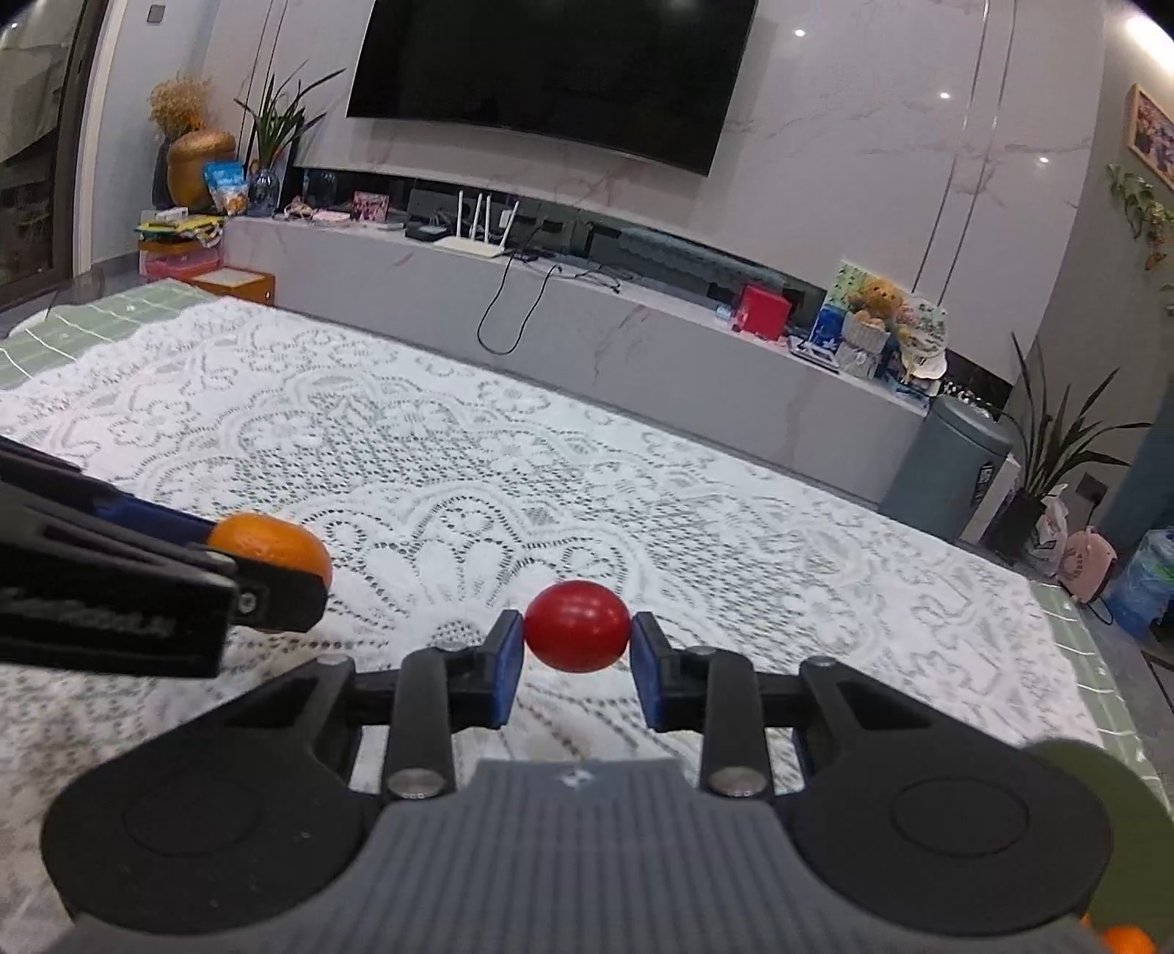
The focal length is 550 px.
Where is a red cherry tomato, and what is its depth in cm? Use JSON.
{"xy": [577, 627], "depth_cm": 14.0}
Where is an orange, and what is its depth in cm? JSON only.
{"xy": [275, 541], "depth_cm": 15.0}
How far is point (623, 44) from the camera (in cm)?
116.9
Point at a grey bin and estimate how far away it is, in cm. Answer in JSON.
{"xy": [960, 448], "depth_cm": 111.1}
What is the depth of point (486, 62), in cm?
127.2
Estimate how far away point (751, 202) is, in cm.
140.3
